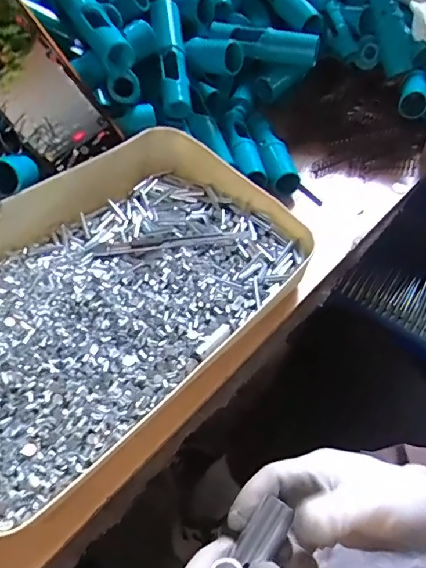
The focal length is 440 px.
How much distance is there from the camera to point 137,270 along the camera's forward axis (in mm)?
381

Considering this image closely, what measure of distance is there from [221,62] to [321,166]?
15.3cm

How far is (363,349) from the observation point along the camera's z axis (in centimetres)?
69.2

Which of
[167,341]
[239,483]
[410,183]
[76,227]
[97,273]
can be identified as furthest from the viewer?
[239,483]

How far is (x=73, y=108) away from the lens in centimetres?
41.8

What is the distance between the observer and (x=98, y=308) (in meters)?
0.351

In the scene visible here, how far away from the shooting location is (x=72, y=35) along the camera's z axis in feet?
1.518

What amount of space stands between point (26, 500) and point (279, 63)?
485mm

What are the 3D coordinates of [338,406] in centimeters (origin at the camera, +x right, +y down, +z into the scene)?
(20.8, 20.5, 70.2)

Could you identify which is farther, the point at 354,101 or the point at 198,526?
the point at 198,526

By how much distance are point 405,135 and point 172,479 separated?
0.629 metres

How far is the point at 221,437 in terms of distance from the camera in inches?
27.71

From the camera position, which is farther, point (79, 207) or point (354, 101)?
point (354, 101)

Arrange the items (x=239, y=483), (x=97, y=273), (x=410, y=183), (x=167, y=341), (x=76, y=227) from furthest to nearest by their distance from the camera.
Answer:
1. (x=239, y=483)
2. (x=410, y=183)
3. (x=76, y=227)
4. (x=97, y=273)
5. (x=167, y=341)

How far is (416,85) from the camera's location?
49.1 centimetres

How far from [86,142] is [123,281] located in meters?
0.142

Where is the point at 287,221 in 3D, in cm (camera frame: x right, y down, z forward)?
(6.7, -5.3, 39.6)

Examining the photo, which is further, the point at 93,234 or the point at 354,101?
the point at 354,101

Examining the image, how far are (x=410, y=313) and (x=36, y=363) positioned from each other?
1.845 ft

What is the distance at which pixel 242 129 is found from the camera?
1.715 feet

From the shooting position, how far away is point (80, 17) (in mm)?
428

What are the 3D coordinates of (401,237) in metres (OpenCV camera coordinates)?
(0.366, -0.087, 0.849)

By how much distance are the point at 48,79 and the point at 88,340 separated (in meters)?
0.236
